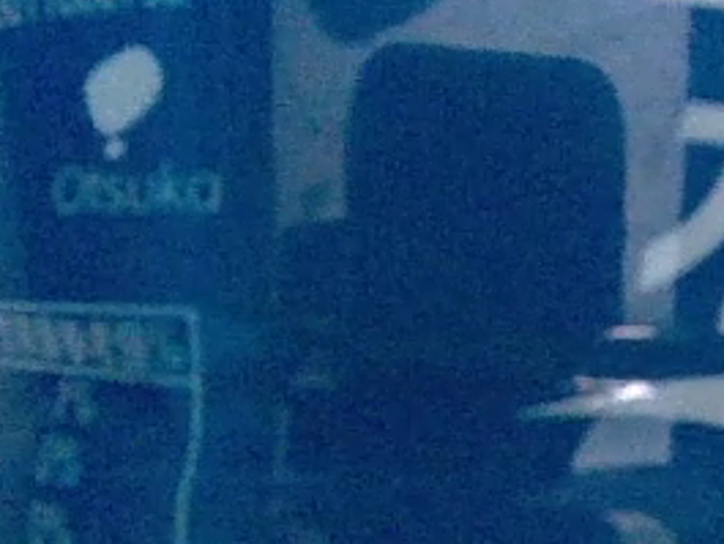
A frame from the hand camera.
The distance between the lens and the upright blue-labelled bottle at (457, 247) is 2 inches.
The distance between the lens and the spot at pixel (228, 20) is 2 inches.
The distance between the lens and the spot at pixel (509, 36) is 2 inches.
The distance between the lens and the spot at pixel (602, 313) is 2 inches.
